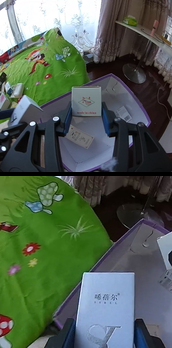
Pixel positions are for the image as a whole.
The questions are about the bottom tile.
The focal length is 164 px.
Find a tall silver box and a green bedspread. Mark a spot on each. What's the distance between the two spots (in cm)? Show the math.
Tall silver box: at (105, 324), depth ≈ 10.9 cm
Green bedspread: at (0, 234), depth ≈ 27.9 cm
Gap in the image plane ≈ 24.6 cm
Depth gap = 27.9 - 10.9 = 17.0 cm
Distance = sqrt(gap in the image plane^2 + depth gap^2) = sqrt(24.6^2 + 17.0^2) = 29.9 cm
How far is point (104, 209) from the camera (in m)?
1.29
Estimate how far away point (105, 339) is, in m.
0.10
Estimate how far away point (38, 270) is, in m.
0.26
